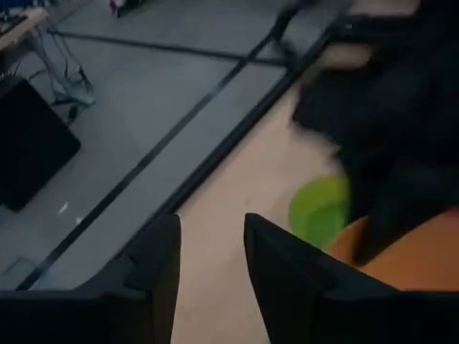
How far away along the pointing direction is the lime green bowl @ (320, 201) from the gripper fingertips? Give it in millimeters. 290 millimetres.
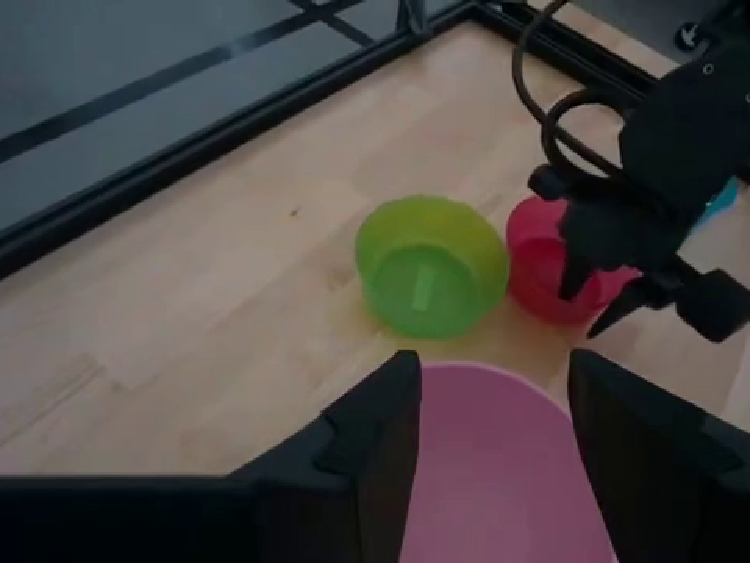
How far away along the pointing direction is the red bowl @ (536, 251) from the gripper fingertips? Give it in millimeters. 348 millimetres.
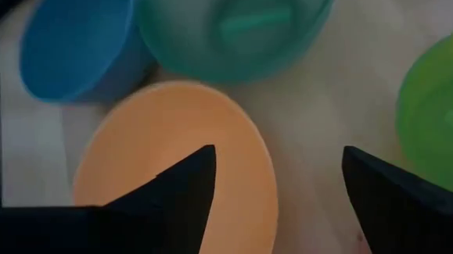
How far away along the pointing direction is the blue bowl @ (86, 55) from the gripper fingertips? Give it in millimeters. 211 millimetres.
